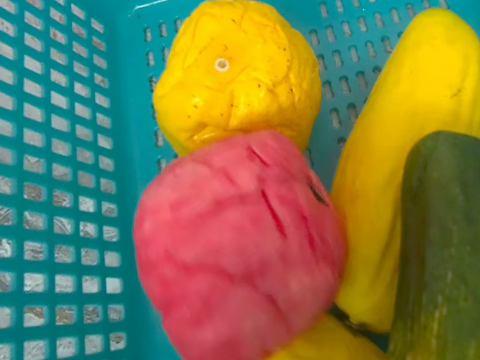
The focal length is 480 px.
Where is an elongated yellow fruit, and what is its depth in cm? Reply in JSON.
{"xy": [430, 94], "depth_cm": 20.1}
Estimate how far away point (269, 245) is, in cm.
15.0
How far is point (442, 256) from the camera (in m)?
0.144
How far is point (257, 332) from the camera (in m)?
0.149
